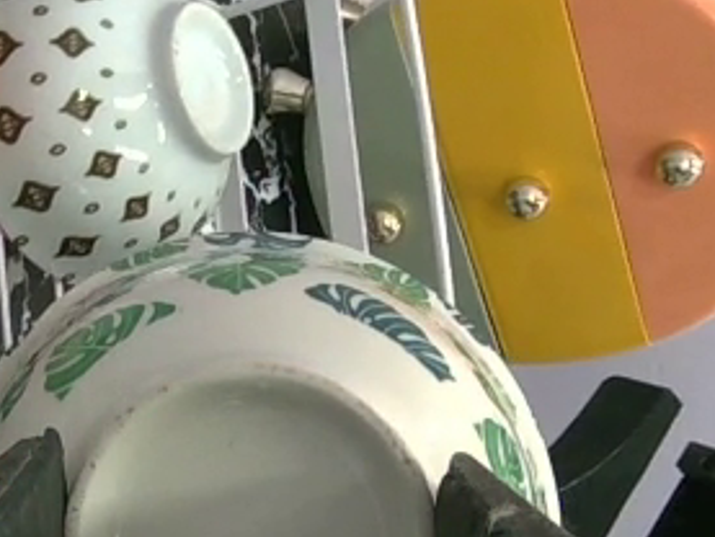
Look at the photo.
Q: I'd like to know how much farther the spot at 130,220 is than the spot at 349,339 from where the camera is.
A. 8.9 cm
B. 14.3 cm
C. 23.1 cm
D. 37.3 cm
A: B
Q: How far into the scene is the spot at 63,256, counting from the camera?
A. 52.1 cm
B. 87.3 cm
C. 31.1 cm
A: C
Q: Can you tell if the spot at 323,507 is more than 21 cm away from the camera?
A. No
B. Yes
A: A
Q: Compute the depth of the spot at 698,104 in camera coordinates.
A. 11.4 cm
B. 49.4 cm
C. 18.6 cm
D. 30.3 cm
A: B
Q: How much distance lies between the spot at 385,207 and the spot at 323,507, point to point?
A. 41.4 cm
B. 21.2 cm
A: A
